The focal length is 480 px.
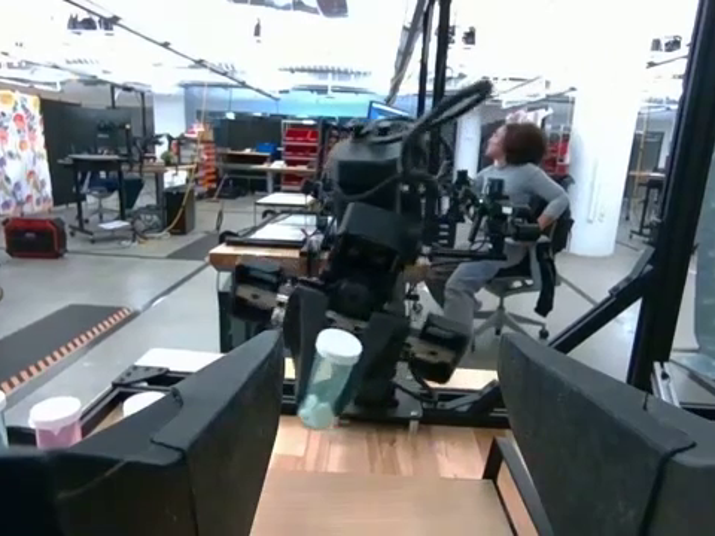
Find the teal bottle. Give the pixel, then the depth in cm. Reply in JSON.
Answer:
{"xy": [326, 378], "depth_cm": 27.5}

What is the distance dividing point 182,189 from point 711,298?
4992mm

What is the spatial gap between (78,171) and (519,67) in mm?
4756

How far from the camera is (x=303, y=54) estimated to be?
5.254m

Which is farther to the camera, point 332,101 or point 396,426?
point 332,101

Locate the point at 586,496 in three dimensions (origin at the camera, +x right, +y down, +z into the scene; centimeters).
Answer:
(3.6, 3.6, 7.4)

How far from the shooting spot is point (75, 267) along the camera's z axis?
14.033ft

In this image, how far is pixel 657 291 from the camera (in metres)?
0.606

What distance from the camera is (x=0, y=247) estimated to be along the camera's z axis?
15.080 ft

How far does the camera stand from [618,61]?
13.648 ft

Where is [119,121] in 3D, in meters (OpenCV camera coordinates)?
(-2.611, -1.613, 5.280)

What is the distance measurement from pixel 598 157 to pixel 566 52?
1.209 m

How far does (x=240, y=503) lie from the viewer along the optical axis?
76 mm

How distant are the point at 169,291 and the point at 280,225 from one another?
6.716 ft

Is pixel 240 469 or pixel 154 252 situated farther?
pixel 154 252

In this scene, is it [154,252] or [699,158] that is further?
[154,252]

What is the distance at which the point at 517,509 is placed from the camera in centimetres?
30.2

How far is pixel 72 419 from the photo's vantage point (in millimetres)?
287
